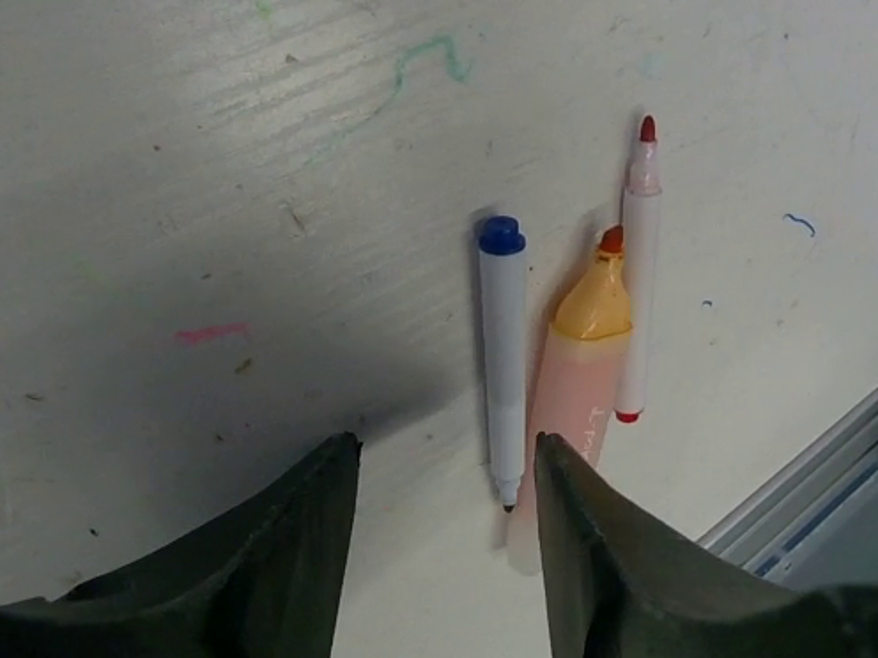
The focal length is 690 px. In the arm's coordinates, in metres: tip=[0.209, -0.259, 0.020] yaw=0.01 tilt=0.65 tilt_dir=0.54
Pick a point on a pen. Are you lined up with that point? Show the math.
Pen: pixel (500, 241)
Where the gripper would land if lowered straight down: (416, 409)
Offset right in the picture ≈ 0.017 m
Offset up in the picture ≈ 0.040 m
Picture right, in the arm's axes = (cos(yaw), sin(yaw)) = (cos(0.01), sin(0.01)) = (1.000, 0.010)
Picture up, in the arm's axes = (-sin(yaw), cos(yaw)) = (-0.010, 1.000)
Move = offset right * picture right + offset up * picture up = 0.017 * (1.000, 0.010) + 0.040 * (-0.010, 1.000) = (0.017, 0.040) m
New position = tip + move = (0.209, -0.259) + (0.017, 0.040) = (0.226, -0.219) m
Length of the move = sqrt(0.017^2 + 0.040^2) = 0.043 m
Lined up (within 0.02 m)? 0.043 >= 0.02, so no
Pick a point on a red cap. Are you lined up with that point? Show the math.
Red cap: pixel (613, 237)
Where the gripper would land if lowered straight down: (416, 409)
Offset right in the picture ≈ 0.053 m
Offset up in the picture ≈ 0.031 m
Picture right, in the arm's axes = (cos(yaw), sin(yaw)) = (cos(0.01), sin(0.01)) = (1.000, 0.010)
Picture up, in the arm's axes = (-sin(yaw), cos(yaw)) = (-0.010, 1.000)
Move = offset right * picture right + offset up * picture up = 0.053 * (1.000, 0.010) + 0.031 * (-0.010, 1.000) = (0.053, 0.032) m
New position = tip + move = (0.209, -0.259) + (0.053, 0.032) = (0.262, -0.227) m
Length of the move = sqrt(0.053^2 + 0.032^2) = 0.062 m
Lined up (within 0.02 m)? 0.062 >= 0.02, so no
